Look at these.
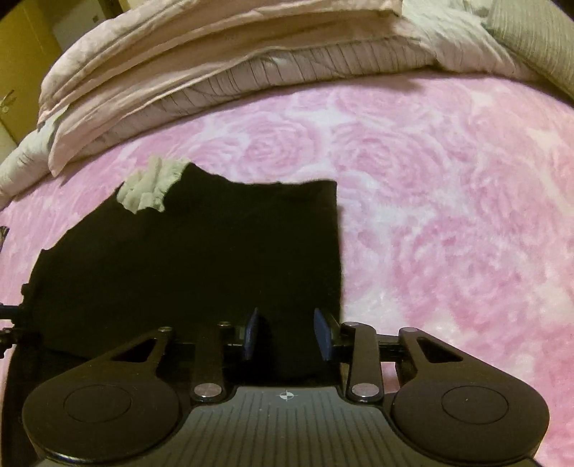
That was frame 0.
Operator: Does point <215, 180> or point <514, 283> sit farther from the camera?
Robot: point <215, 180>
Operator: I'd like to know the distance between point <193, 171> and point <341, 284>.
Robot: approximately 0.195 meters
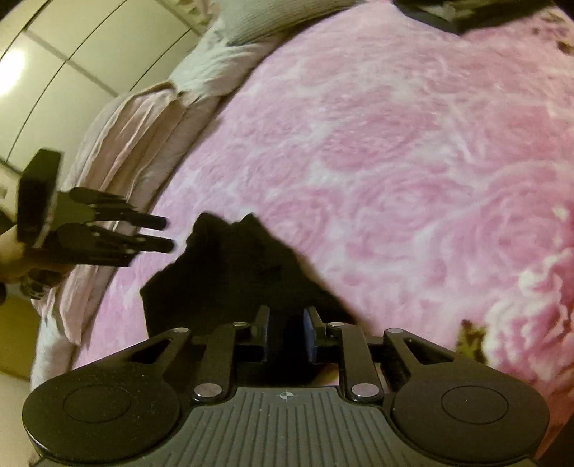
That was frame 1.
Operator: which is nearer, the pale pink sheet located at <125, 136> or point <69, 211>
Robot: point <69, 211>
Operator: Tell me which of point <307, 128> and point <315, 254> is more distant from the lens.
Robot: point <307, 128>
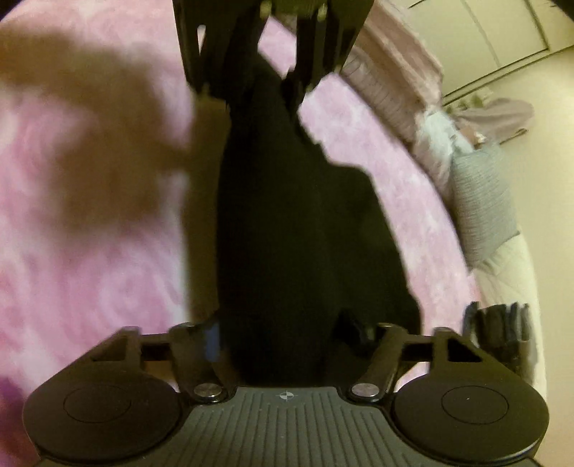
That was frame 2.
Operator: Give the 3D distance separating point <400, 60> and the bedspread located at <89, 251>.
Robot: approximately 0.617 meters
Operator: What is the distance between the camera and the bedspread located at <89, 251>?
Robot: approximately 0.140 meters
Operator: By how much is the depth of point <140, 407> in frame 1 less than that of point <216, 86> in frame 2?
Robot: 0.028 meters
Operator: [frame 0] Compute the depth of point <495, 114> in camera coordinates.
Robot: approximately 0.254 meters
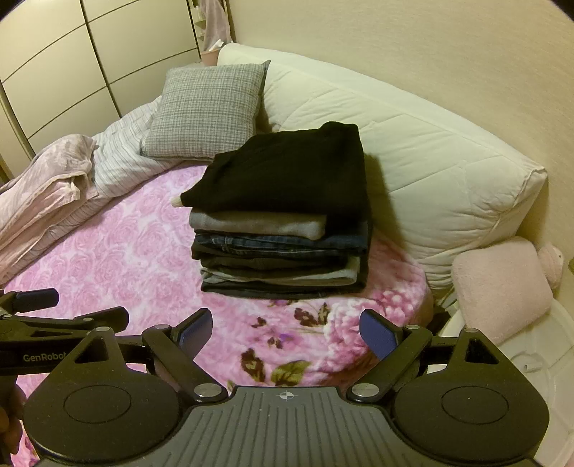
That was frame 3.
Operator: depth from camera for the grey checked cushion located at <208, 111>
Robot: approximately 0.762 meters
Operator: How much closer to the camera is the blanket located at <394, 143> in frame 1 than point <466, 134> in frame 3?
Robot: 0.124 meters
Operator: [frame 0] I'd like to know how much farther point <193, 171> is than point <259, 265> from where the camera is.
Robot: approximately 0.092 meters
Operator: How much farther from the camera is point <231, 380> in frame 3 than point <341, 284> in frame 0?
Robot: 0.266 meters
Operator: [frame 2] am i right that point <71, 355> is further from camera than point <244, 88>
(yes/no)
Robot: yes
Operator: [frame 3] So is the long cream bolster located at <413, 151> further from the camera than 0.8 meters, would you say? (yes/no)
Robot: no
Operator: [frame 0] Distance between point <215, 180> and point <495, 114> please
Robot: approximately 0.387 meters
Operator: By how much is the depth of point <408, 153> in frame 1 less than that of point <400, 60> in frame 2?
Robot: 0.177 meters
